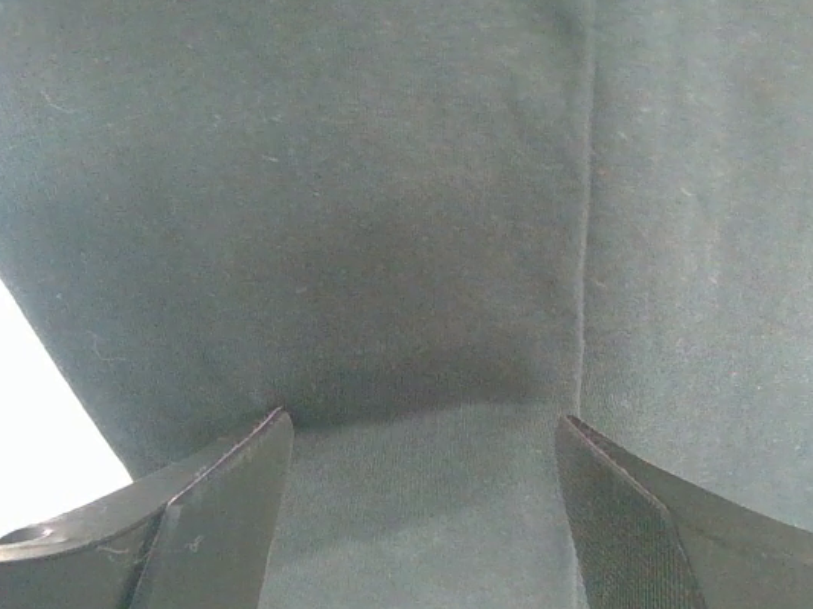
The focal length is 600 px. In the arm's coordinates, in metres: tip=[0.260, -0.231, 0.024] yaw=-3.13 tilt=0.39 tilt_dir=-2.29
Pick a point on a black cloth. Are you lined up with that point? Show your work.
Black cloth: pixel (437, 217)
Spot straight below the gripper: (411, 409)
Gap right in the image ≈ 0.007 m
Gap up in the image ≈ 0.051 m
Image right, in the arm's axes = (cos(yaw), sin(yaw)) = (cos(-3.13), sin(-3.13)) = (-1.000, -0.012)
Image up, in the arm's axes = (-sin(yaw), cos(yaw)) = (0.012, -1.000)
Move = gap right × image right + gap up × image up = 0.007 × (-1.000, -0.012) + 0.051 × (0.012, -1.000) = (-0.006, -0.051) m
New position = tip + move = (0.260, -0.231) + (-0.006, -0.051) = (0.254, -0.282) m
Length of the move = √((-0.006)² + (-0.051)²) = 0.051 m
Lined up (within 0.02 m)? 0.051 ≥ 0.02, so no
